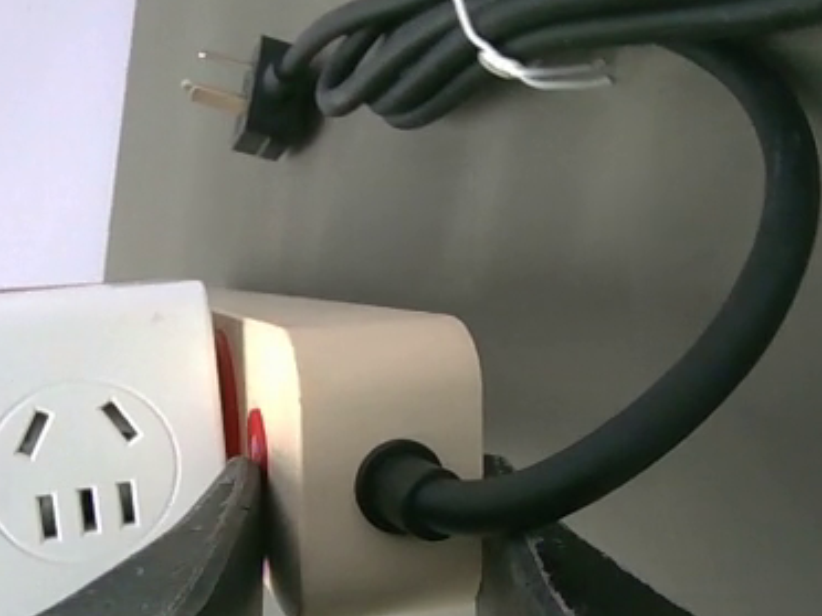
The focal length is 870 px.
The gap from the gripper tips to the power strip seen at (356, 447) is around 1 inch.
Laterally, the white cube plug lies away from the gripper tips by 2 inches to the left.
